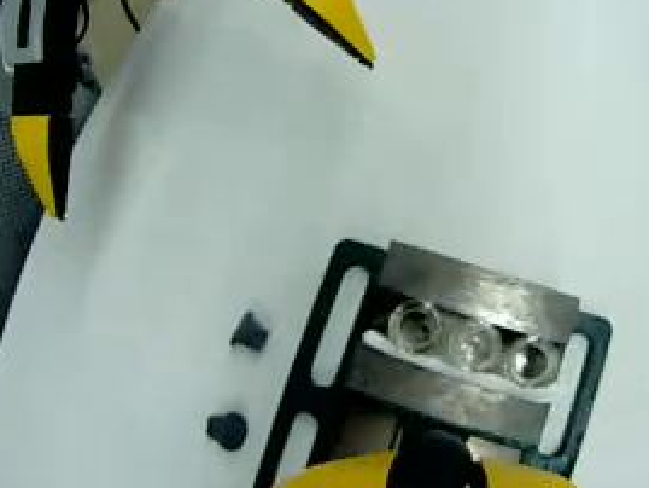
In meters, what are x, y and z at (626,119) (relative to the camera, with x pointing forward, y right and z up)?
(0.237, 0.162, 0.067)

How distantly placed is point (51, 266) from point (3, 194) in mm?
67

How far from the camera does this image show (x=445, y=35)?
0.268 metres

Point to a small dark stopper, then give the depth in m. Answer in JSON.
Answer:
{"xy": [435, 474], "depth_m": 0.116}

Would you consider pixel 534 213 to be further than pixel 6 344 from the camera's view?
No

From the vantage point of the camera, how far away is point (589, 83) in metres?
0.246

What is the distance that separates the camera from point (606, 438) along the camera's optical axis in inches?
7.94

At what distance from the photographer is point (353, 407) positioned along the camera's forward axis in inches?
7.95

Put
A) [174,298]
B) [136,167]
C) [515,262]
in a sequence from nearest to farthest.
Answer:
[515,262], [174,298], [136,167]

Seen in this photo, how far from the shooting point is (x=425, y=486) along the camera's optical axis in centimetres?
11.7

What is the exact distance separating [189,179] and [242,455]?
5.63 inches

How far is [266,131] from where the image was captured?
269mm

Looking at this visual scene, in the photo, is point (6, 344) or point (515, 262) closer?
point (515, 262)

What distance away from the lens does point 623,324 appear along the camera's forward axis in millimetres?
213

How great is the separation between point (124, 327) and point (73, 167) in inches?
4.15

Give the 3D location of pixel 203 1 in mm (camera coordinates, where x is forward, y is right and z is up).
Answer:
(304, -85, 155)

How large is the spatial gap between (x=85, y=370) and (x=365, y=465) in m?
0.208

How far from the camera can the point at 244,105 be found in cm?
27.6

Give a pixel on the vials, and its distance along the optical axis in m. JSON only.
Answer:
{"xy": [464, 334], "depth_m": 0.179}
